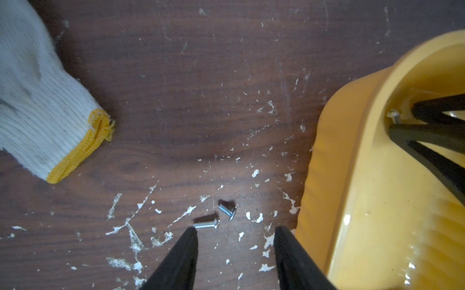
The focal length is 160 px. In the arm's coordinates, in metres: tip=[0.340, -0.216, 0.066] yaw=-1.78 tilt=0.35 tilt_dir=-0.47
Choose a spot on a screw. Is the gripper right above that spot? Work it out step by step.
Screw: at (230, 212)
Where the gripper would land: (228, 193)
Offset right in the picture: about 0.001 m
Offset up in the picture: about -0.014 m
Picture right, in the arm's axes = (cos(yaw), sin(yaw)) = (cos(-1.78), sin(-1.78)) = (-0.208, -0.978)
Picture up, in the arm's axes = (-sin(yaw), cos(yaw)) = (0.978, -0.208)
Move = offset right * picture right + offset up * picture up = 0.001 * (-0.208, -0.978) + (-0.014) * (0.978, -0.208) = (-0.014, 0.002) m
Target = tip + move = (0.340, -0.216) + (-0.014, 0.002) = (0.326, -0.214) m
Length of the move = sqrt((-0.014)^2 + 0.002^2) = 0.014 m
Lined up (within 0.02 m)? 0.014 < 0.02, so yes
